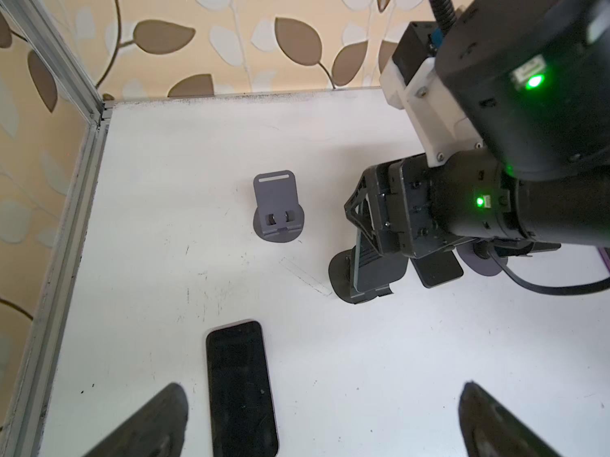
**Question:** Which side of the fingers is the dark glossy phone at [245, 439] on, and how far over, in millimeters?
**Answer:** About 87 millimeters left.

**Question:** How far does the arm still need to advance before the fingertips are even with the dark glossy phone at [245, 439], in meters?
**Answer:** It's 0.121 meters.

